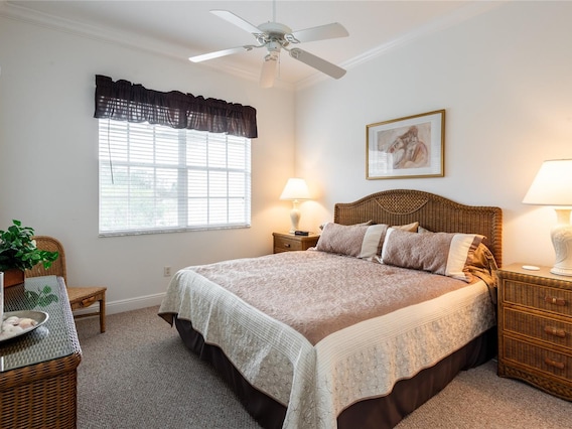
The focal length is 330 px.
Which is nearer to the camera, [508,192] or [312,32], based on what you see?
[312,32]

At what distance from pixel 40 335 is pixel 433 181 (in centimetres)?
311

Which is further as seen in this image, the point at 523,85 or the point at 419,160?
the point at 419,160

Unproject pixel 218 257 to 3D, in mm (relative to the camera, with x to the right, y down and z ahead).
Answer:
(-845, 535, 4145)

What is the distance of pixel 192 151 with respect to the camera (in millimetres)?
3923

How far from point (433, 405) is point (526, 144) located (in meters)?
2.05

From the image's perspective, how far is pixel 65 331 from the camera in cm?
118

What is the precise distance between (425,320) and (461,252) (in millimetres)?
881

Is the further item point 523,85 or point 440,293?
point 523,85

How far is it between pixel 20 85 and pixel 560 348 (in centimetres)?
456

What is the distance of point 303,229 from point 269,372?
3.15 meters

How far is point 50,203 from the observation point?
313cm

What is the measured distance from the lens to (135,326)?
312 cm

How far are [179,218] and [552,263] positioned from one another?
3.56 metres

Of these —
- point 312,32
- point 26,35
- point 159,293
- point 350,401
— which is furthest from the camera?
point 159,293

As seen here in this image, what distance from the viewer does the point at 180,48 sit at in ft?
12.0

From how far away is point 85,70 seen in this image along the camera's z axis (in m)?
3.24

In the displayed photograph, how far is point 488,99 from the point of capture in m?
2.71

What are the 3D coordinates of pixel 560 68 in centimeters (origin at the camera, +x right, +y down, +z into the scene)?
(200, -106, 232)

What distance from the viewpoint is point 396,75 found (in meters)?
3.40

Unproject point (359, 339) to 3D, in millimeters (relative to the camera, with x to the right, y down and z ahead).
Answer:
(347, 592, 1540)

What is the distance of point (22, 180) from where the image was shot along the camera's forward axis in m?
3.00

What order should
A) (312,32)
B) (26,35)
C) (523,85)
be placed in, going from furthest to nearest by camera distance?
(26,35), (523,85), (312,32)
